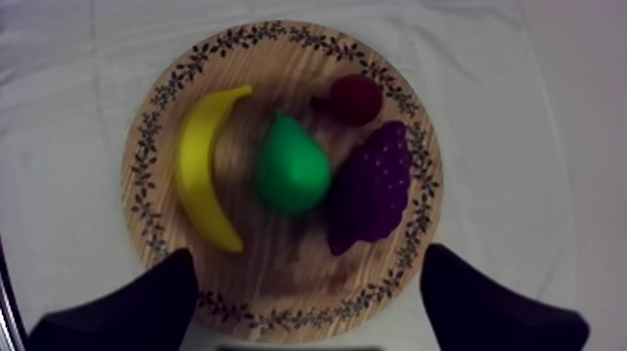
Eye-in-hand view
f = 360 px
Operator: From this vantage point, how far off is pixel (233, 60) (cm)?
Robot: approximately 32 cm
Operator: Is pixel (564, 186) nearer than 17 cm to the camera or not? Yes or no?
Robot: no
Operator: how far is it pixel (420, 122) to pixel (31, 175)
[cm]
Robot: approximately 39 cm
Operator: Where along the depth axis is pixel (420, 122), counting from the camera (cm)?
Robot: approximately 34 cm
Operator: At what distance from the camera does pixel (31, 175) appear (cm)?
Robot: approximately 27 cm
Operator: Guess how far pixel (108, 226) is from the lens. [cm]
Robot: approximately 29 cm
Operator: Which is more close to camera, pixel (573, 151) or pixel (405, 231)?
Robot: pixel (405, 231)
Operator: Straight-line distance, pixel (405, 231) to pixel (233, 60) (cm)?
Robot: approximately 23 cm
